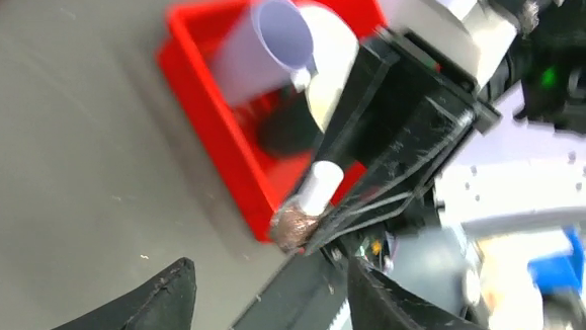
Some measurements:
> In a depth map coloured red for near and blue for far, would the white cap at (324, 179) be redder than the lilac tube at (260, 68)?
yes
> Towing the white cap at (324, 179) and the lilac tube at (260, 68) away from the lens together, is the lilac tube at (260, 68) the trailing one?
no
